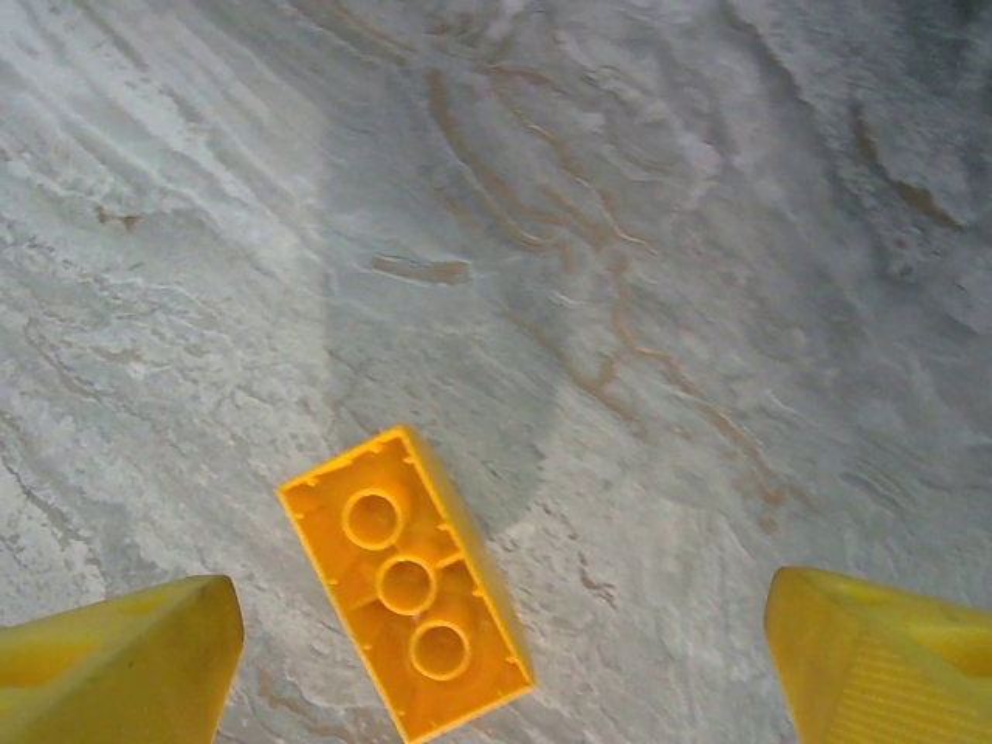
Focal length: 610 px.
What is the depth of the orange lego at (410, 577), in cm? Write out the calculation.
Actual span ≈ 6.4 cm
Opposite edges: (345, 452), (481, 714)
Span in the image = √((481 − 345)² + (714 − 452)²) = 295 px
Distance from the camera = focal length × actual span ÷ span in the image = 610 × 6.4 ÷ 295 = 13.2 cm
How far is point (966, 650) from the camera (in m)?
0.070
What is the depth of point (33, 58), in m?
0.156
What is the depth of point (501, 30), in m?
0.151
